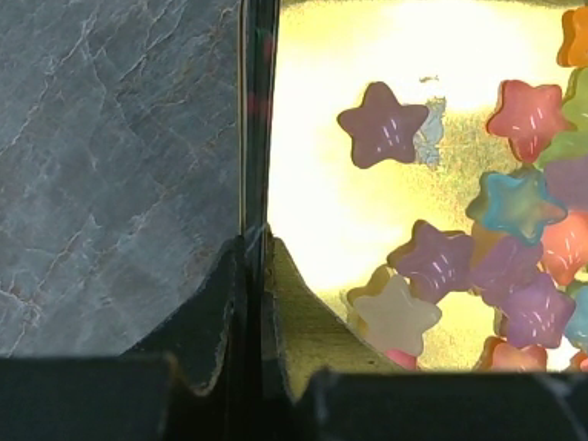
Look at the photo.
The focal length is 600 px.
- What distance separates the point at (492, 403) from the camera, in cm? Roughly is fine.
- 3 cm
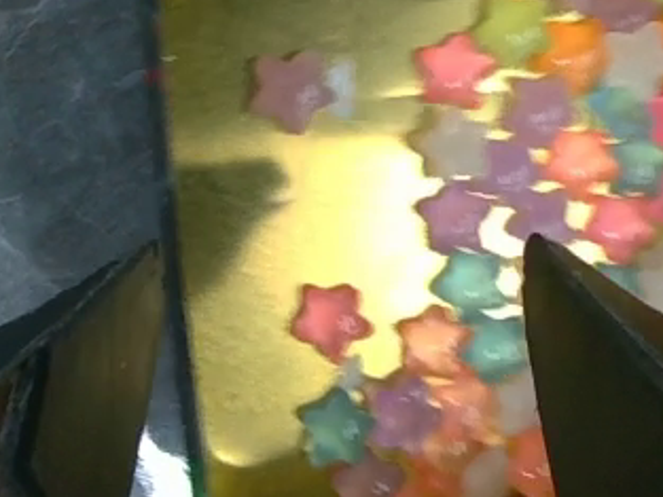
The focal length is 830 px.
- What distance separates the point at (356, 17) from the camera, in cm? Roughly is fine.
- 21 cm
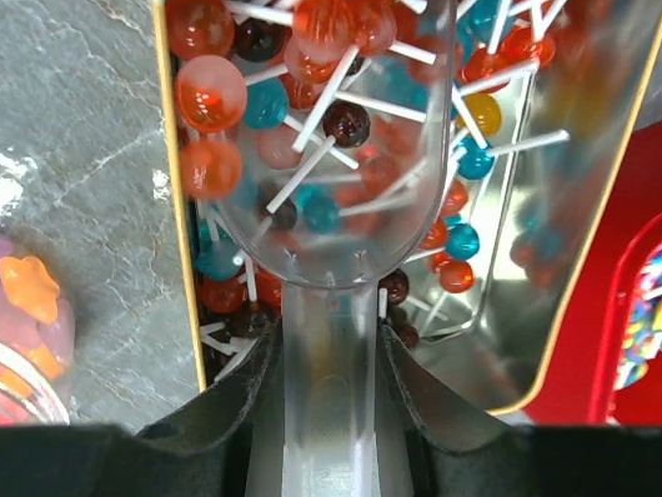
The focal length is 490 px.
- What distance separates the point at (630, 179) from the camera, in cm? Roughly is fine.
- 20 cm
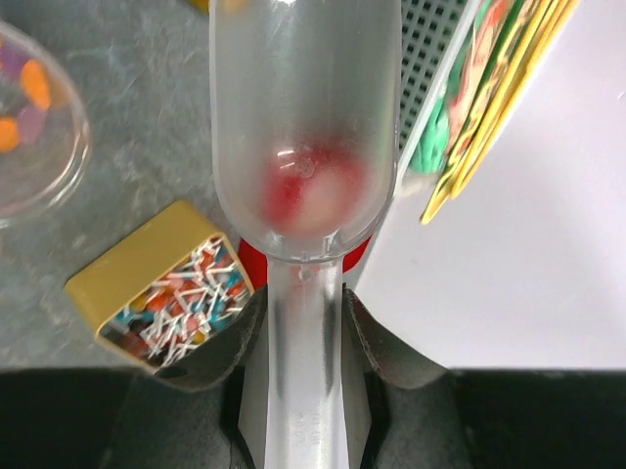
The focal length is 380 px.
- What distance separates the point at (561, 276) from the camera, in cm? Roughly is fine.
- 54 cm
